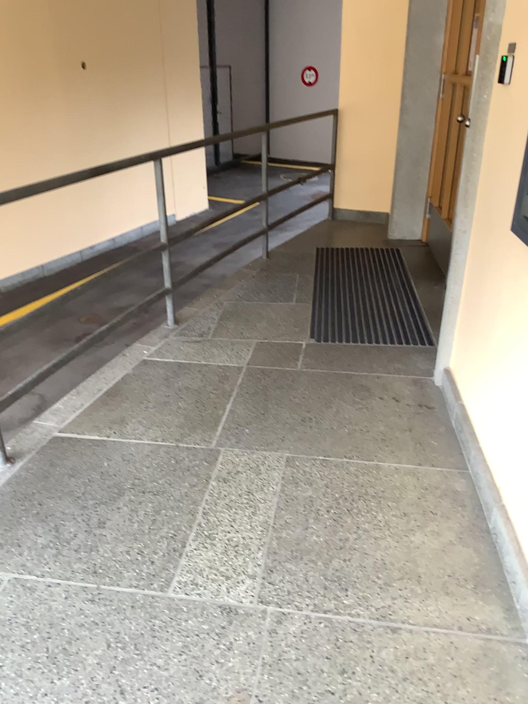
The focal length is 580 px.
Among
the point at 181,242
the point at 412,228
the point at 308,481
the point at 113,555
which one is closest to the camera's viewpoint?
the point at 113,555

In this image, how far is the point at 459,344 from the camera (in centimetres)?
223

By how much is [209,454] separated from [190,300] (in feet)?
4.78

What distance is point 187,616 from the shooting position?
5.10 ft

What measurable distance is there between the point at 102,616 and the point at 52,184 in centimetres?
151

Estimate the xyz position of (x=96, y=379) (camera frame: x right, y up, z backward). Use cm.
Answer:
(-78, -16, -271)

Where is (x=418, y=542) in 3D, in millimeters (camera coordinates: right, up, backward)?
(475, -604, -1785)

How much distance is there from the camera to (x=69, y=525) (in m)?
1.87

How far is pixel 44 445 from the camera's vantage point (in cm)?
226

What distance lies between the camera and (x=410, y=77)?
425 centimetres

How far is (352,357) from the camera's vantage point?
291 cm

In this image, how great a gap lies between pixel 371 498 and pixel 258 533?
41cm

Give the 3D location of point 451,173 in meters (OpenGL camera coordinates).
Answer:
(1.32, 1.20, -4.10)

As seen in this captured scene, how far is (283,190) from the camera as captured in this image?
15.1 feet

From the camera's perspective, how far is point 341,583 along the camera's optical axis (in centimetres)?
165

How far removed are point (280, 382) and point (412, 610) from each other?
1297mm

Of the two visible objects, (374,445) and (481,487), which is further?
(374,445)

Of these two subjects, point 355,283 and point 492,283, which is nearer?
point 492,283

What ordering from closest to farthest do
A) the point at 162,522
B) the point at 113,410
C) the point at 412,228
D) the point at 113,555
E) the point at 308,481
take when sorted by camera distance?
the point at 113,555
the point at 162,522
the point at 308,481
the point at 113,410
the point at 412,228

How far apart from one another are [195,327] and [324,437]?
1222 mm

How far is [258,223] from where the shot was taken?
4.27m

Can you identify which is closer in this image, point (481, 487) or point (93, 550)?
point (93, 550)

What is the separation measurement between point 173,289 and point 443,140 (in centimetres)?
222
